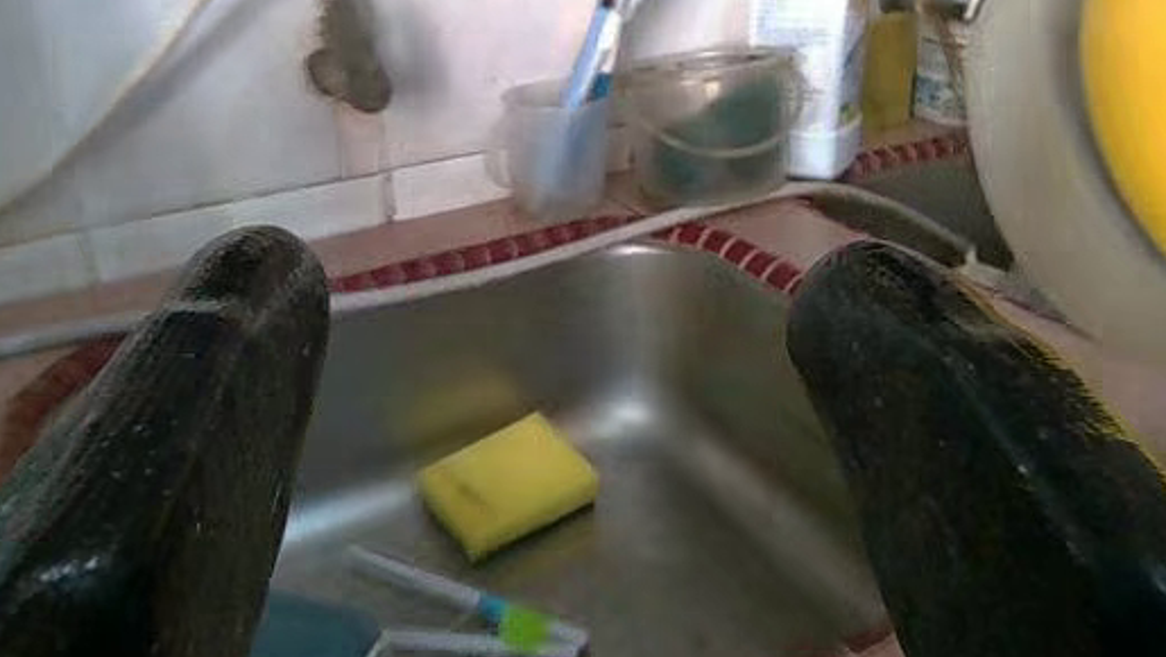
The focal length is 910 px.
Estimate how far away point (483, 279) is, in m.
0.553
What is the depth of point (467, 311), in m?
0.561
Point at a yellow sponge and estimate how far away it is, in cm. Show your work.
Pixel: (519, 481)
Edges: (439, 520), (575, 452)
Span in pixels = sqrt((575 - 439)^2 + (520 - 452)^2) = 152 px
Actual span: about 9.5 cm
Depth = focal length * actual span / span in pixels = 910 * 9.5 / 152 = 56.9 cm
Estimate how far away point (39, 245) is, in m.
0.530
